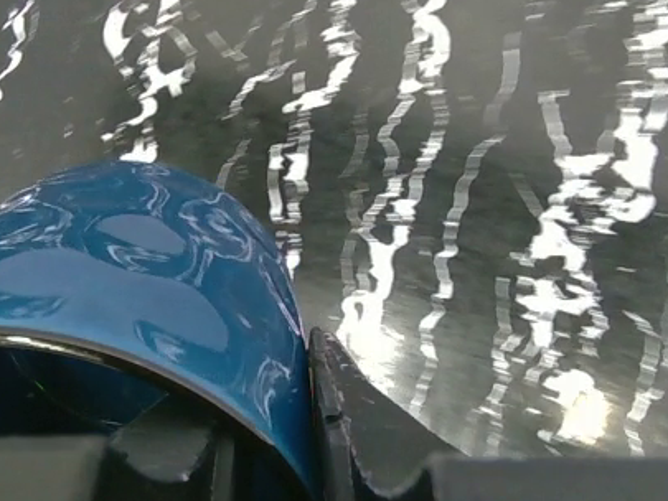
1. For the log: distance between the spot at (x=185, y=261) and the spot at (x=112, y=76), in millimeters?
My estimate is 289 mm.
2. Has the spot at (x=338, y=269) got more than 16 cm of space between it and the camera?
yep
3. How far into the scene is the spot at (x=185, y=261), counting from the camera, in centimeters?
Estimated at 10.5 cm.
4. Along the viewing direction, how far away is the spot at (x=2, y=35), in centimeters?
Maybe 35.0 cm.
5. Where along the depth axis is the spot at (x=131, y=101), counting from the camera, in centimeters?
That's 35.7 cm.
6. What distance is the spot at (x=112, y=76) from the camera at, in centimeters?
Somewhere near 35.6 cm.
